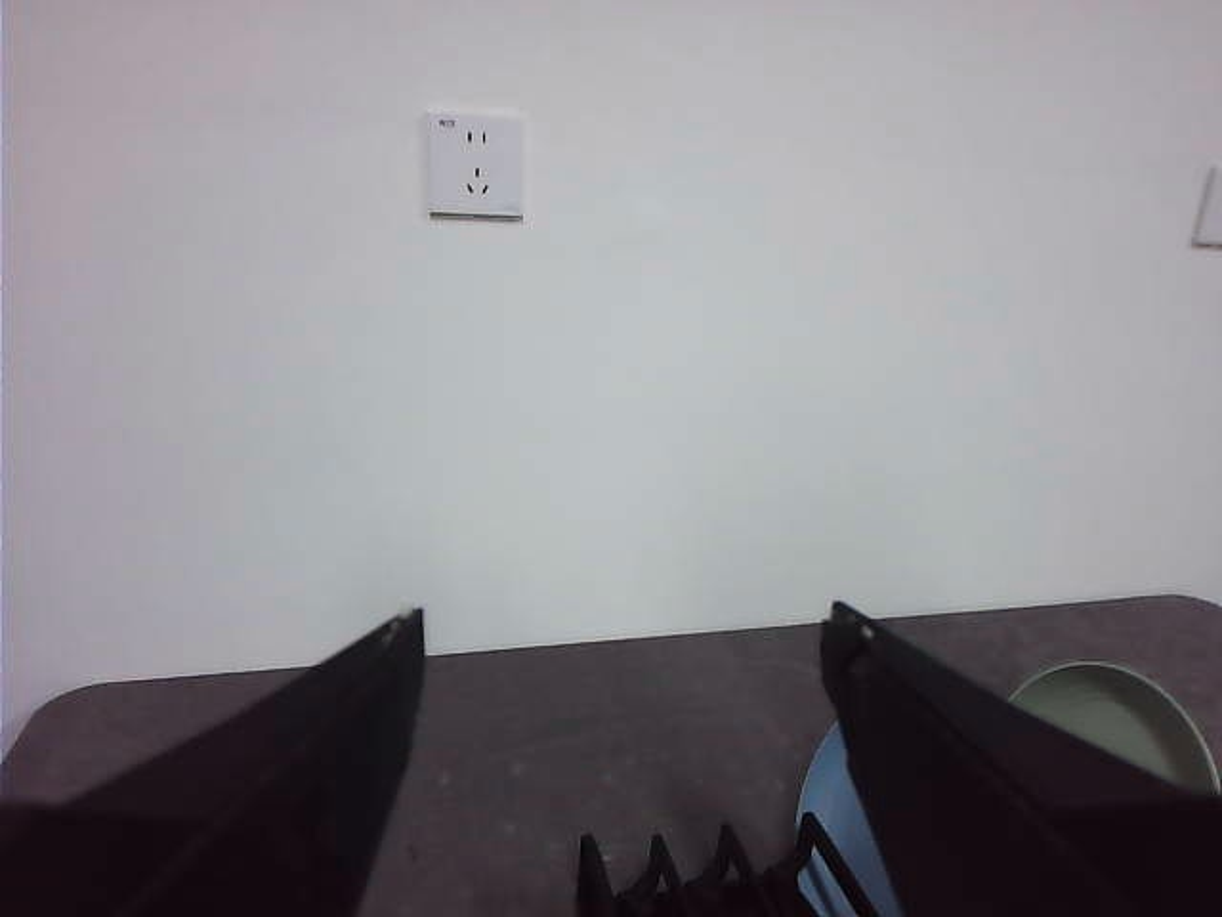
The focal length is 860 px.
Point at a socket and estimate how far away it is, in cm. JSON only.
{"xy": [476, 165], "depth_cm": 79.4}
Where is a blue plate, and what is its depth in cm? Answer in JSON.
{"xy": [829, 793], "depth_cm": 66.8}
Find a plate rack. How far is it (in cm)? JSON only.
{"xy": [716, 875], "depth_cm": 63.3}
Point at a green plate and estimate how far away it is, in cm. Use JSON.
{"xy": [1127, 717], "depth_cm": 66.4}
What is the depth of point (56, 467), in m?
0.79
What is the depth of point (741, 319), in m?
0.90
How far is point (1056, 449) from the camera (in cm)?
105.5
